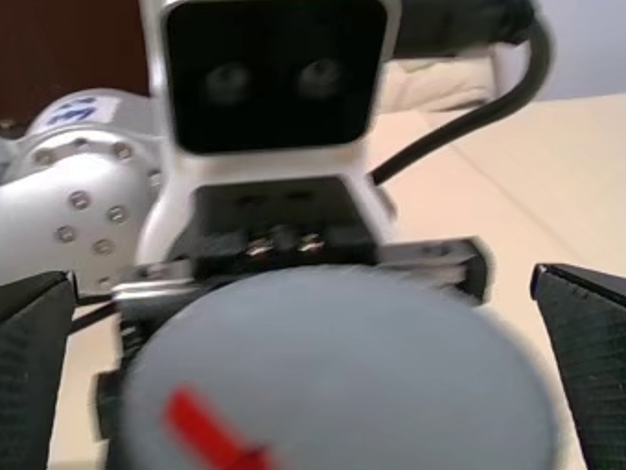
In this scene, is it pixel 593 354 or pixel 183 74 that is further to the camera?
pixel 183 74

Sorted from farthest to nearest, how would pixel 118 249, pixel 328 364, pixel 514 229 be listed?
pixel 514 229, pixel 118 249, pixel 328 364

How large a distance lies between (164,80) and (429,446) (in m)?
0.082

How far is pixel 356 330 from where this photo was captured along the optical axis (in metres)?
0.090

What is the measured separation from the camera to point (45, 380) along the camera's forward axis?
0.279 feet

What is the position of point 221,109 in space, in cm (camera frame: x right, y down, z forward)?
(-1.7, -2.4, 13.8)

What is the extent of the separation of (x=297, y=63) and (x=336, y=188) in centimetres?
3.3

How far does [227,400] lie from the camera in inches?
3.17

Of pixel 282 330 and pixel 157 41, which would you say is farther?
pixel 157 41

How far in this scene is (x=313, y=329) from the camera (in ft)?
0.296

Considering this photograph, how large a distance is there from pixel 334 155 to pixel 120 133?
0.290 feet

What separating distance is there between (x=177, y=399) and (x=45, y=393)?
1.6 centimetres

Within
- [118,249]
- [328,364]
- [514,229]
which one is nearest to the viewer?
[328,364]

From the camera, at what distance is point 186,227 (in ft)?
0.504

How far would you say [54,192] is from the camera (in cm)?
21.0

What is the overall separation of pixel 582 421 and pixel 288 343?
0.037 meters

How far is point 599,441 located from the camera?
0.286 feet

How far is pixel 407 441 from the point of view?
0.079 m

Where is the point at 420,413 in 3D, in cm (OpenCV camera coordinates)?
(1.2, 2.0, 8.2)

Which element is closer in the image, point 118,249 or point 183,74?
point 183,74

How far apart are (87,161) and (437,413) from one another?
0.157m

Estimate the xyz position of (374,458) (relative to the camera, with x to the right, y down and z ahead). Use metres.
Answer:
(0.006, 0.023, 0.077)

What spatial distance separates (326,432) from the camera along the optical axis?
0.077 meters
